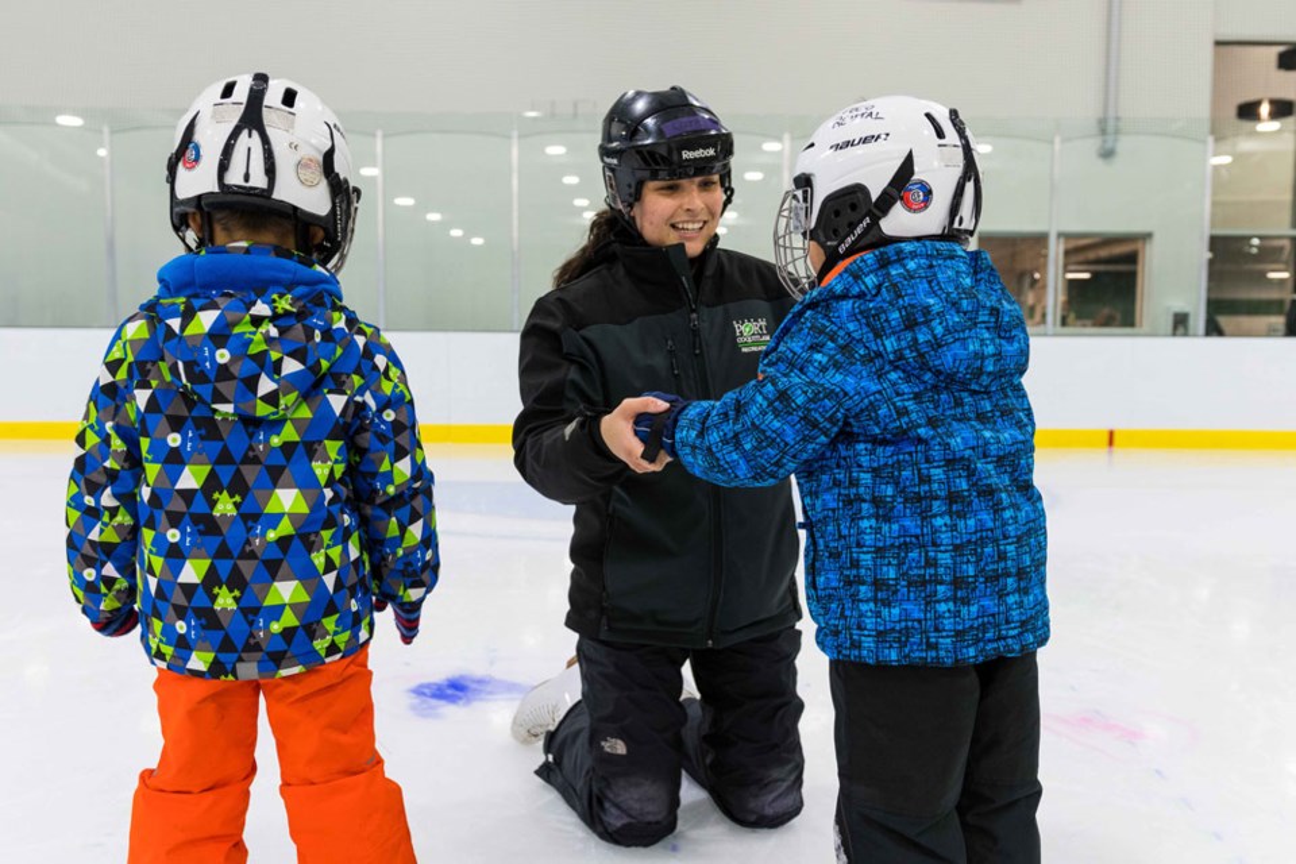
Q1. What depth would a depth sensor at the camera report for the spot at pixel 806,374, in m? Tell me briefly.
A1. The depth is 1.86 m.

Q2. What depth would a depth sensor at the camera report for the black reebok helmet @ 660,143, in m? Tell me briefly.
A2. The depth is 2.37 m.

Q3. What depth would a depth sensor at the camera report for the ice skate @ 547,705, in m? Tell me briefly.
A3. The depth is 2.74 m.

Q4. What depth would a depth sensor at the camera report for the black fleece jacket @ 659,516, in m? Tell me briefly.
A4. The depth is 2.43 m.

Q5. What depth would a depth sensor at the camera report for the blue and green geometric jacket @ 249,473, in m? Tell me briefly.
A5. The depth is 1.93 m.

